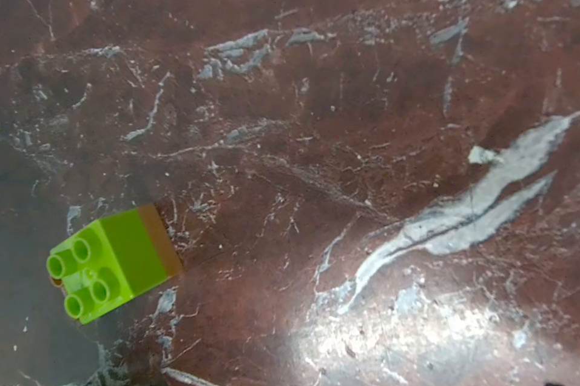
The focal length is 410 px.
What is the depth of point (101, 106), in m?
0.187
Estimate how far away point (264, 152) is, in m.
0.163
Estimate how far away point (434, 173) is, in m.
0.142
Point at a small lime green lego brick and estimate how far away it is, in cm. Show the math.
Pixel: (113, 260)
Edge pixels: (91, 223), (131, 298)
Span in the image = sqrt((131 - 91)**2 + (298 - 223)**2) = 85 px
Actual span ~ 3.1 cm
Distance from the camera = focal length * actual span / span in the image = 410 * 3.1 / 85 = 15.0 cm
